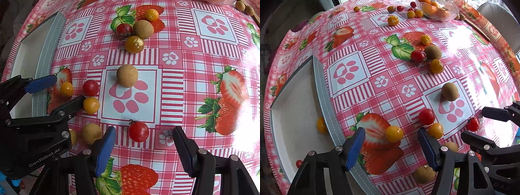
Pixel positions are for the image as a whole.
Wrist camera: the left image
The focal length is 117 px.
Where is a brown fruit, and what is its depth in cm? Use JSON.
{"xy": [127, 75], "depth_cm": 11.8}
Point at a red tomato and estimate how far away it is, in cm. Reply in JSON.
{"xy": [138, 131], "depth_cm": 11.1}
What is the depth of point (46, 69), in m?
0.149
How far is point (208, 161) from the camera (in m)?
0.061
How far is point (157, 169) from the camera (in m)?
0.118
